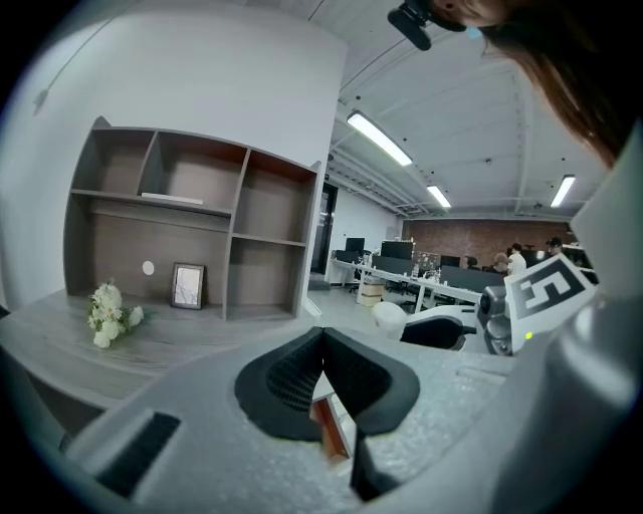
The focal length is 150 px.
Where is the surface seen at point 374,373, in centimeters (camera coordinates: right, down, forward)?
(2.3, 5.4, 5.6)

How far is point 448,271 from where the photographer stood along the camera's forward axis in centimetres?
161.6

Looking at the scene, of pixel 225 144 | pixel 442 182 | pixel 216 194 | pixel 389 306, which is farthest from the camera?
pixel 442 182

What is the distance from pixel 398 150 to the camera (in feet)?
5.526

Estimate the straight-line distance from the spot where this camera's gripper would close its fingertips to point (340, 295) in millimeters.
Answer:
3433

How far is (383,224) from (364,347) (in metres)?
5.247

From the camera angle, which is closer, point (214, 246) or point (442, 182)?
point (214, 246)

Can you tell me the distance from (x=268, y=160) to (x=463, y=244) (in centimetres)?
540.3

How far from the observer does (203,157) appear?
41.1 centimetres

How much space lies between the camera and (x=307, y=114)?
59.3 centimetres

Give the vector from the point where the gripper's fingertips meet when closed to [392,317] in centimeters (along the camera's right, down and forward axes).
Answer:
(5.5, 0.5, 1.4)

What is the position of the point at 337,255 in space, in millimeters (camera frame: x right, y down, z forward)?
(368, 48, 3788)

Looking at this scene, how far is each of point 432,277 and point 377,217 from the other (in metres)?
3.143

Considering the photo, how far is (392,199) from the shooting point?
4199 millimetres

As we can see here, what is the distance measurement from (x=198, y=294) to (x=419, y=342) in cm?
61.6

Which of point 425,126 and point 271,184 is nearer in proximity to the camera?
point 271,184

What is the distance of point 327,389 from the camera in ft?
0.780

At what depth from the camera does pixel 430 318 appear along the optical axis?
0.143 m

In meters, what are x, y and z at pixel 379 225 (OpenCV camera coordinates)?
(1.845, -0.919, 4.713)

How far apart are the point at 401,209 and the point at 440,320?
5530mm

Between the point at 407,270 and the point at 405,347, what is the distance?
8.012ft

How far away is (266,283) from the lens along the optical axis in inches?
23.49

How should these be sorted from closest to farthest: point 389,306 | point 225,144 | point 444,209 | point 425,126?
point 389,306 → point 225,144 → point 425,126 → point 444,209

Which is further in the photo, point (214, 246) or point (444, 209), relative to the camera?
point (444, 209)

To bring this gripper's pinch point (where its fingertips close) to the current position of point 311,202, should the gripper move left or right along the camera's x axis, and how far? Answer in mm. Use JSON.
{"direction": "left", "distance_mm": 46}

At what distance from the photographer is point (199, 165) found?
0.411m

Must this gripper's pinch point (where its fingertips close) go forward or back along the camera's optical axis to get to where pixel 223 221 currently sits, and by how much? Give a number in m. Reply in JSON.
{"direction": "forward", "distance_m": 0.368}
